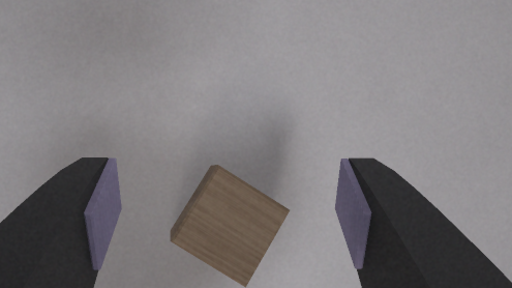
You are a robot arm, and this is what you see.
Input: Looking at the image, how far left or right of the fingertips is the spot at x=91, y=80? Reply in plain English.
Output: Just about 2.5 in left.
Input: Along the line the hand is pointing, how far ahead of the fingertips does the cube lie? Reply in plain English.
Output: 1.1 in ahead.
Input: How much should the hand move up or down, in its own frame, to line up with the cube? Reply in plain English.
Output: I'd say 1.5 in down.
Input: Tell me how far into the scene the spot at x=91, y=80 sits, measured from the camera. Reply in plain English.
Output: That's 8.3 in.
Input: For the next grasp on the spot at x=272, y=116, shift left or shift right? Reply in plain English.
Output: Right for the spot at x=272, y=116.
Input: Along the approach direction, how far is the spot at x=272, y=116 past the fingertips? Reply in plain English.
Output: 3.3 in or so.
